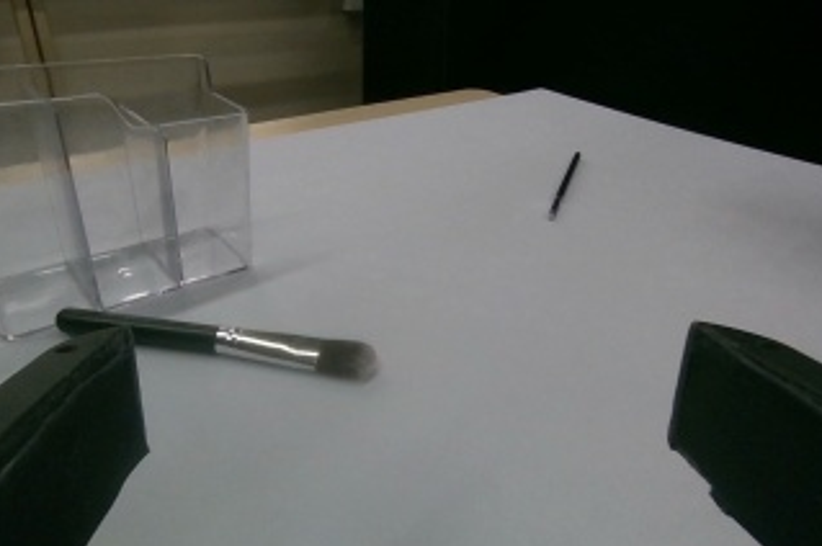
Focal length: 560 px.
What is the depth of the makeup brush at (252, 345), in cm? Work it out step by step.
Real span: about 14.0 cm
Edge pixels: (57, 318), (373, 363)
Span in the image = sqrt((373 - 57)^2 + (363 - 318)^2) = 319 px
Distance = focal length * real span / span in the image = 560 * 14.0 / 319 = 24.6 cm
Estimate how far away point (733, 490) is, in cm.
7.6
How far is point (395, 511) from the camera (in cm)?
18.6
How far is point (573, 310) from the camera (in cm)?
29.4
